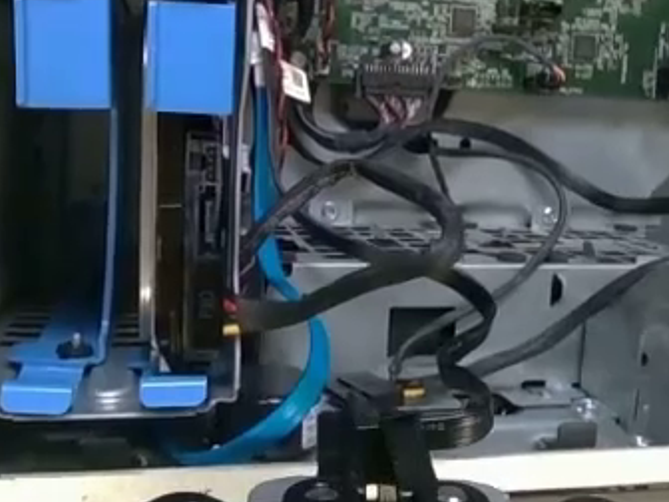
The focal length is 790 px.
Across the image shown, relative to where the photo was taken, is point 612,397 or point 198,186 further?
point 612,397

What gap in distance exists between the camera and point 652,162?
1.282 feet

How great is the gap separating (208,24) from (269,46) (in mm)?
83

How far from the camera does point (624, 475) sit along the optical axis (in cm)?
21.7

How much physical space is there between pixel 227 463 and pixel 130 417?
2.7cm

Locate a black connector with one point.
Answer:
(433, 401)

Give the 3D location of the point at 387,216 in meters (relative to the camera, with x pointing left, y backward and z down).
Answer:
(-0.024, -0.362, -0.016)

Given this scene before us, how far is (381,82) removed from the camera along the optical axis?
0.33m

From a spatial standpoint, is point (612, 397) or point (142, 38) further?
point (612, 397)

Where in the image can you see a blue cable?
(315,357)

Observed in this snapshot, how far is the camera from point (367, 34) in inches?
13.11

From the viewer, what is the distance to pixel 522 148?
0.37 meters

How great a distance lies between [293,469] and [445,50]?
0.698 ft

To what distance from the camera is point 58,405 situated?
18.4 centimetres

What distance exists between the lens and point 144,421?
19.9cm

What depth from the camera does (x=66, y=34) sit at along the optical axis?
0.582ft

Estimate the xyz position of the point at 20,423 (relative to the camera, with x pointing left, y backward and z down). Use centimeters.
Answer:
(7.7, -19.3, 4.2)

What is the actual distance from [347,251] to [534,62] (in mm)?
141

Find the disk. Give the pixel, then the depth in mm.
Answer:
[188, 222], 196 mm

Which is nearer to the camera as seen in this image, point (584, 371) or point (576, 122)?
point (584, 371)
